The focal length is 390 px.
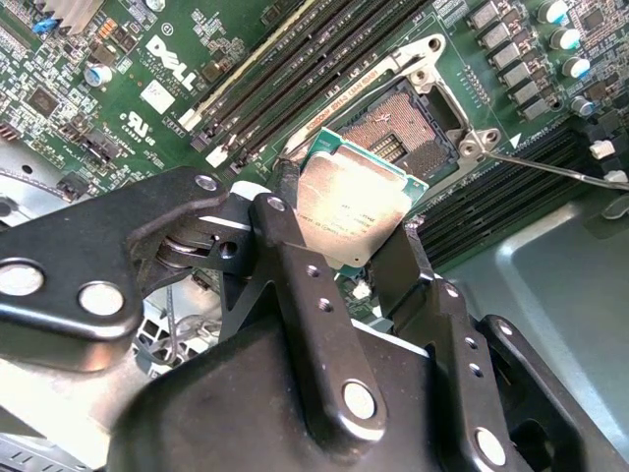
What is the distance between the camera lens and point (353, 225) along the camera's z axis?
0.483ft

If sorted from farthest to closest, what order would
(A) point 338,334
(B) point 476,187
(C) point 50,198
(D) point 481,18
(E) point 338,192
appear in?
1. (C) point 50,198
2. (B) point 476,187
3. (D) point 481,18
4. (E) point 338,192
5. (A) point 338,334

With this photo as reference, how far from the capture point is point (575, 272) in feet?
0.636

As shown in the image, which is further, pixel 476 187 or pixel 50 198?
pixel 50 198

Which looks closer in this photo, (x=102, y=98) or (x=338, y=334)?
(x=338, y=334)

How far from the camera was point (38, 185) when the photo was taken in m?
0.231

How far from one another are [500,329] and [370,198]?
0.197ft

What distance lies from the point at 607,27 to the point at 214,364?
0.699ft

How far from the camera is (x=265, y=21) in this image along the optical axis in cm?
17.0

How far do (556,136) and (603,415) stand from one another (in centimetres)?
12.7

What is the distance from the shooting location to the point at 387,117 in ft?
0.624

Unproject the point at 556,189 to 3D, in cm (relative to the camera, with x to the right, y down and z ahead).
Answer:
(13.5, -2.5, 21.3)

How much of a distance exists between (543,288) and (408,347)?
14.7 cm

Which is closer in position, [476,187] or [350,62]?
[350,62]

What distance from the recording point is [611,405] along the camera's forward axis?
148 millimetres

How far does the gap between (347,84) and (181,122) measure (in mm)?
79

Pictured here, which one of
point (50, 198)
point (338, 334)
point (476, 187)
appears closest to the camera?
point (338, 334)

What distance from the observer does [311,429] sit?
0.193ft

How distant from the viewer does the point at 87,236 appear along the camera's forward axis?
0.224ft

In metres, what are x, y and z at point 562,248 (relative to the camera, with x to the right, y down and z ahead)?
(0.135, 0.008, 0.209)

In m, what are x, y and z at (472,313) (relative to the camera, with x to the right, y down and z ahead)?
(0.088, 0.044, 0.215)

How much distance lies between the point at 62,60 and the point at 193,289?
6.25 inches

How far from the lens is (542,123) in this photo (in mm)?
194
